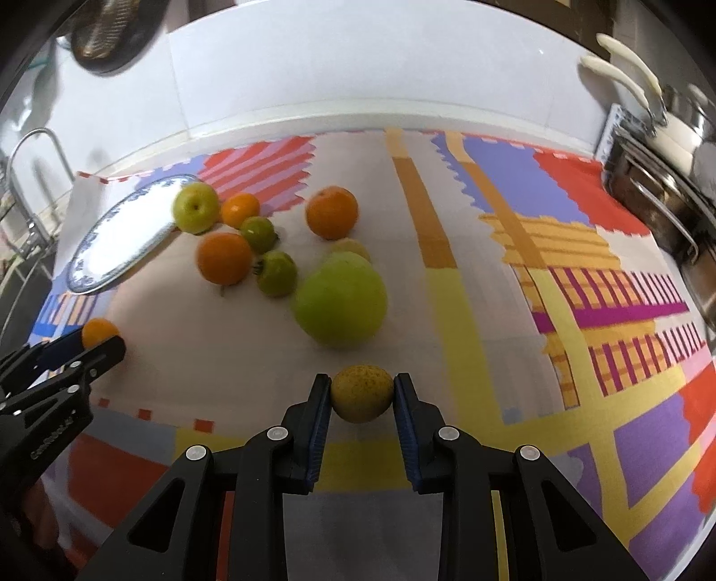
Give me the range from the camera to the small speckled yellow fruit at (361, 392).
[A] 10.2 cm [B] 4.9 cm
[A]
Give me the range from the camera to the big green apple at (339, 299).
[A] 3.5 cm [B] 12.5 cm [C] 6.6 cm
[B]
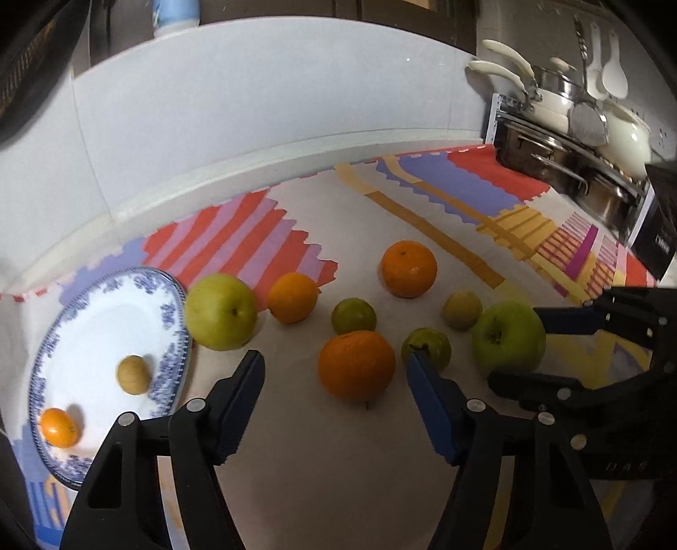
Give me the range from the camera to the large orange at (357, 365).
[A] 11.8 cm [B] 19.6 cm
[A]
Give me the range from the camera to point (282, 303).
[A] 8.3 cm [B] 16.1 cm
[B]
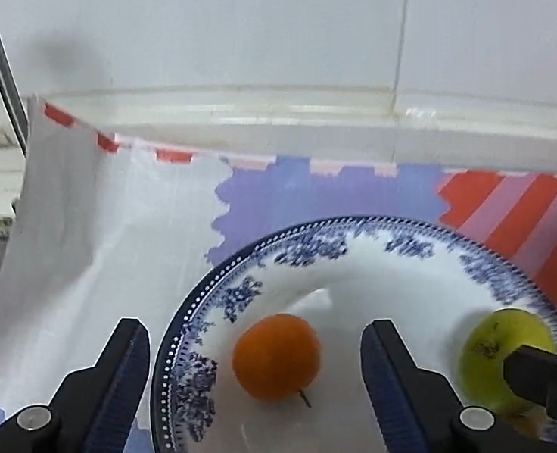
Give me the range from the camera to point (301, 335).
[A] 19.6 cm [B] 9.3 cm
[A]
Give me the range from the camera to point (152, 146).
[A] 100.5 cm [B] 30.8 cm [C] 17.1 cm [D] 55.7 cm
[B]
